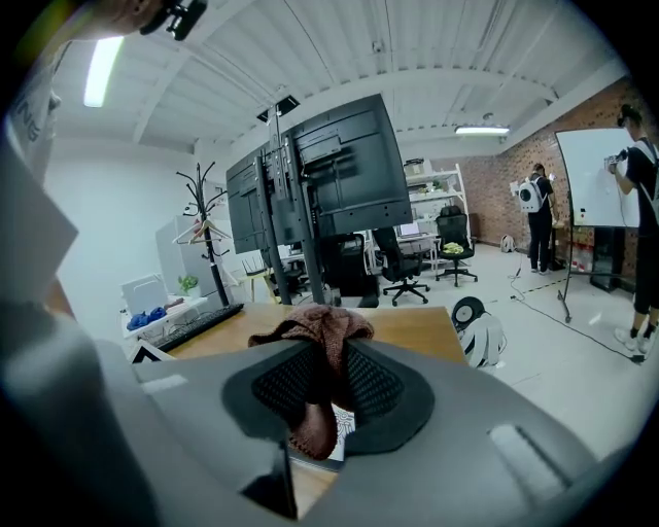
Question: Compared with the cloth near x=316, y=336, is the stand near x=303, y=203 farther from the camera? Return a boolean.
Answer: True

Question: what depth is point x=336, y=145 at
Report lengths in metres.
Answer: Maybe 0.553 m.

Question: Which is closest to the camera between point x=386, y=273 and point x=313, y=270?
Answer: I'd say point x=313, y=270.

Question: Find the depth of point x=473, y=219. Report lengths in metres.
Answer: That's 3.403 m.

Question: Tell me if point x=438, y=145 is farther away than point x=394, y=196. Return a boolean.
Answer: True

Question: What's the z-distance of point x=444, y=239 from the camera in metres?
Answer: About 2.241 m.

